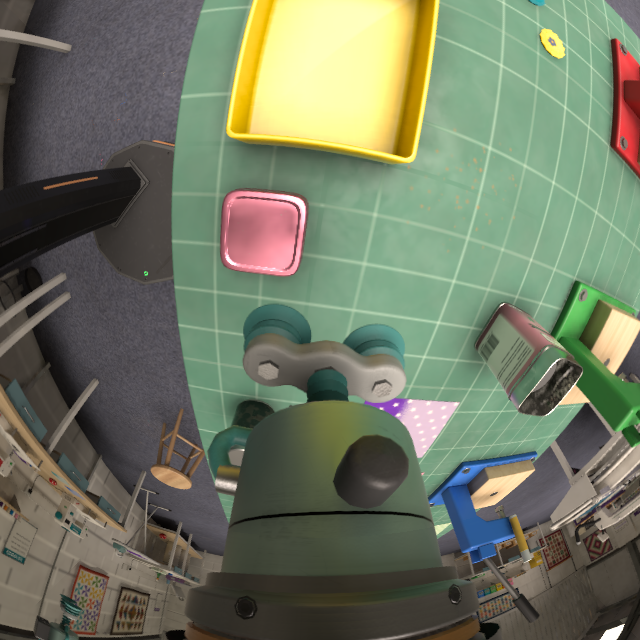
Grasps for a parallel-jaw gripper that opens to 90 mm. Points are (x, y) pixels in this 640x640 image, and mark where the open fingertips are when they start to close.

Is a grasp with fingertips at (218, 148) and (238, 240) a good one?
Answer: No

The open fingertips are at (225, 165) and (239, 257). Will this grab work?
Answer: No

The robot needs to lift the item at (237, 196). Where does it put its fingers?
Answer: [[218, 225], [312, 237]]

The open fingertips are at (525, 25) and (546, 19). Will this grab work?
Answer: No

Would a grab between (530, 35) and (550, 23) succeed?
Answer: No

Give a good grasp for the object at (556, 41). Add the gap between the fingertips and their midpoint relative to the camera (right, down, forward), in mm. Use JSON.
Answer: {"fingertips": [[536, 48], [563, 39]], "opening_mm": 69, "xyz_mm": [260, -312, 114]}

